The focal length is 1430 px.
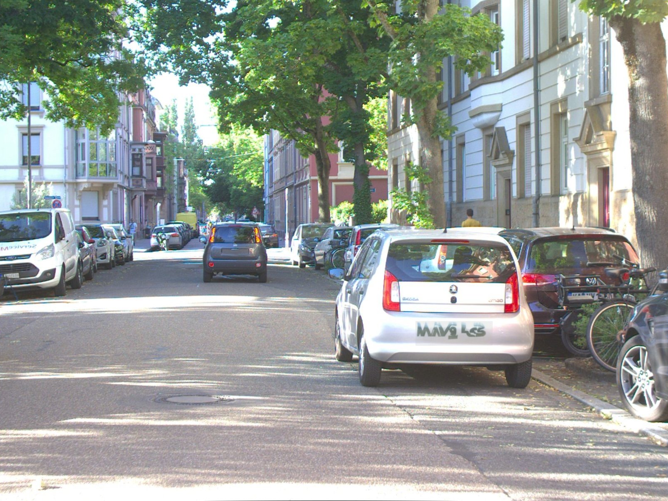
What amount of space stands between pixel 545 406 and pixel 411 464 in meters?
3.39

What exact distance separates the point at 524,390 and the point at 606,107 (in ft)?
46.4

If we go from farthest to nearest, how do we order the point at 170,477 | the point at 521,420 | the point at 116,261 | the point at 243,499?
the point at 116,261 > the point at 521,420 > the point at 170,477 > the point at 243,499

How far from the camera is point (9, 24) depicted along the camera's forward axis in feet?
133

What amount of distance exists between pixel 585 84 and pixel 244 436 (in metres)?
19.9

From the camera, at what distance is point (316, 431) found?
10593mm

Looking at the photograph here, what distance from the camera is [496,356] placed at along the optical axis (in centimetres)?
1308

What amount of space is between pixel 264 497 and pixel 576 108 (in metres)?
22.6

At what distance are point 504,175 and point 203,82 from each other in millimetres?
22105

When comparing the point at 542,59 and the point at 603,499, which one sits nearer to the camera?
the point at 603,499

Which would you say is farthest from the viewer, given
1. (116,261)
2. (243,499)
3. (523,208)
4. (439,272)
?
(116,261)

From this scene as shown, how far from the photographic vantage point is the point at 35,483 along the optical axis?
8.55 meters

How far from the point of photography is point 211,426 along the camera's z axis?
35.4 feet

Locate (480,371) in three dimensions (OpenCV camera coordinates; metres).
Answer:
(1.55, 1.27, 15.16)

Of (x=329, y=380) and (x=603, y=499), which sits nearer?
(x=603, y=499)

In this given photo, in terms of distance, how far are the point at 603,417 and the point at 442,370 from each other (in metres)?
3.38

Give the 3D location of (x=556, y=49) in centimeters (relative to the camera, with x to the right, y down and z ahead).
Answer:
(485, -436, 3126)

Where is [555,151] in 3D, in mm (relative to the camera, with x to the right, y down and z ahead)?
(4866, -2161, 31519)

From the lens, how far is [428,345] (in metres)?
13.0

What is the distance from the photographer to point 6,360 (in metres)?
16.1

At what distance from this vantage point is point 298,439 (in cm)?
1012

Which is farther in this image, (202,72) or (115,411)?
(202,72)

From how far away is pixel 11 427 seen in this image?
1090 cm
